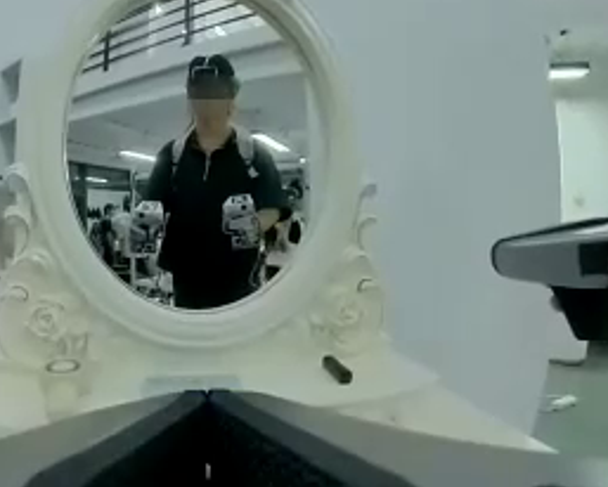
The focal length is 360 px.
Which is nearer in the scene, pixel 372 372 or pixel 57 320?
pixel 57 320

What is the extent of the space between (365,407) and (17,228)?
1.907ft

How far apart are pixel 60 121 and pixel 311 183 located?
42.3 cm

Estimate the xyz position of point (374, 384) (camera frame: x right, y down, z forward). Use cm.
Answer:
(12.0, 22.5, 57.7)

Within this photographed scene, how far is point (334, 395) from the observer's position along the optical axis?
0.528 metres

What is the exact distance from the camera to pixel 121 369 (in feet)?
1.554

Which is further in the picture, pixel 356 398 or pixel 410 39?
pixel 410 39

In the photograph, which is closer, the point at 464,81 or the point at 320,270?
the point at 320,270

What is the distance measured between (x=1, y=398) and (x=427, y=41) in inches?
53.05

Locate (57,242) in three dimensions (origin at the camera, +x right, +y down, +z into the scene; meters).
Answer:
(-0.341, 0.002, 0.422)

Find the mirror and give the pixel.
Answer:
[202, 169]

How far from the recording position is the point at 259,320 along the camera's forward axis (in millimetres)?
573

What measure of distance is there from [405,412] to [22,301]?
2.019 feet

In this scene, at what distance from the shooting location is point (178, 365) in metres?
0.513

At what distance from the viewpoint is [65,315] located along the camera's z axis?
432mm

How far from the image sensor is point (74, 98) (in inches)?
17.52

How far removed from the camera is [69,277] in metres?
0.433

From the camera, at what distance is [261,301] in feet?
1.911
